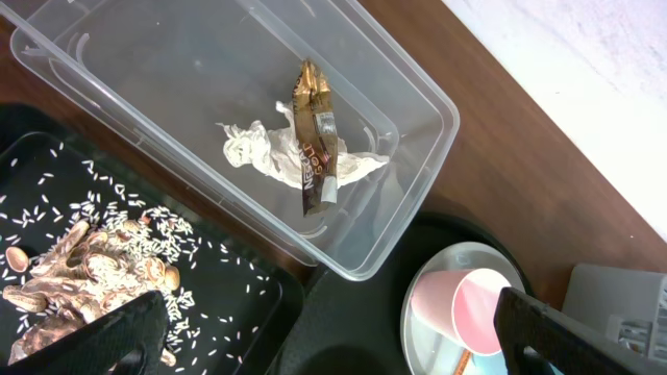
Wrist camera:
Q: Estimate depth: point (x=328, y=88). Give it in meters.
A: 0.343
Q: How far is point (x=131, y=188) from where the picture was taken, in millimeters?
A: 284
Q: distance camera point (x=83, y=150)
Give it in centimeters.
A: 27.3
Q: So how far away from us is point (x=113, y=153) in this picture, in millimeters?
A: 285
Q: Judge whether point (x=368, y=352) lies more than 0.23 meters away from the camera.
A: Yes.
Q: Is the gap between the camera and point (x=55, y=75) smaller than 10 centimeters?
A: No.
